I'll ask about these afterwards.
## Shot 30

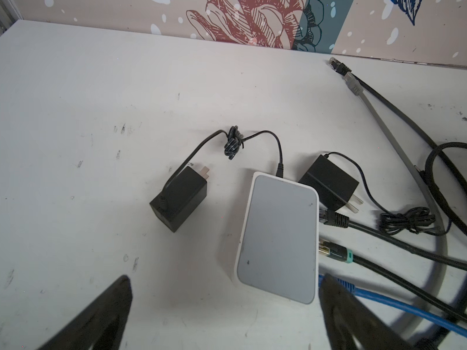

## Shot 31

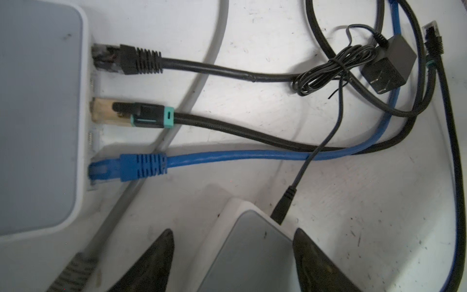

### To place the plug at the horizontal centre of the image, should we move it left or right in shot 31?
left

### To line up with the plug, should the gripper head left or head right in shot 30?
right

